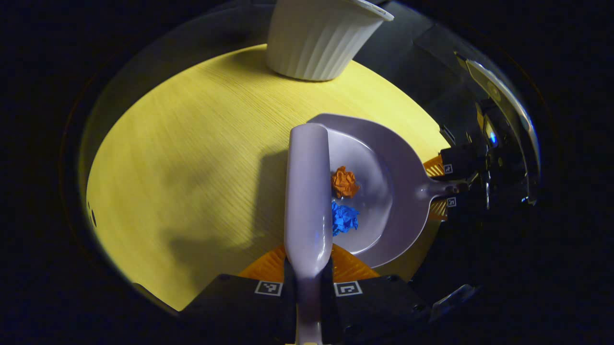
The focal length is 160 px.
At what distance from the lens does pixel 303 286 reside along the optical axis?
0.085 m

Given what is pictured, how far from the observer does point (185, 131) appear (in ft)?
0.536

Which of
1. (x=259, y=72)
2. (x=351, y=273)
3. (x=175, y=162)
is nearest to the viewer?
(x=351, y=273)

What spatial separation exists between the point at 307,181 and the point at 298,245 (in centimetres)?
5.6

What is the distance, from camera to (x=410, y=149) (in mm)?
168

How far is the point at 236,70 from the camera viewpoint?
219mm

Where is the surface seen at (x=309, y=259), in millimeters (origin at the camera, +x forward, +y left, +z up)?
(94, -2, -68)

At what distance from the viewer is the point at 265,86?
218 millimetres

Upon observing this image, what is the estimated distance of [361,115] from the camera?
25.0 cm

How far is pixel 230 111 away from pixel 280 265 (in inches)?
8.93

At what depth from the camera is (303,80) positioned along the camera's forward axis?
0.808ft

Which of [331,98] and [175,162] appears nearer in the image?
[175,162]

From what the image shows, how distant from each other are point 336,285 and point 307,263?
3.3 centimetres

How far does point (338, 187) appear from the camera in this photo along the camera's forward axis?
0.178 metres

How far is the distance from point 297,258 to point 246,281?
42mm

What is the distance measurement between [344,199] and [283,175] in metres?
0.082

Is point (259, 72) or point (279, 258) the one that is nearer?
point (279, 258)

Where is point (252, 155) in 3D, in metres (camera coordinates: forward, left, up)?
(0.181, 0.067, 0.028)

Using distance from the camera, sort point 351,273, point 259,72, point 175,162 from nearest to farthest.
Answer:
1. point 351,273
2. point 175,162
3. point 259,72

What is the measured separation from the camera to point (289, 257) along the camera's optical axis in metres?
0.098

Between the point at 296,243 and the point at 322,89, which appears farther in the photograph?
the point at 322,89

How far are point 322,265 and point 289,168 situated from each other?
0.299ft

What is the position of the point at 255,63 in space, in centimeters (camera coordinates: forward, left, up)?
(23.8, 11.2, 28.0)
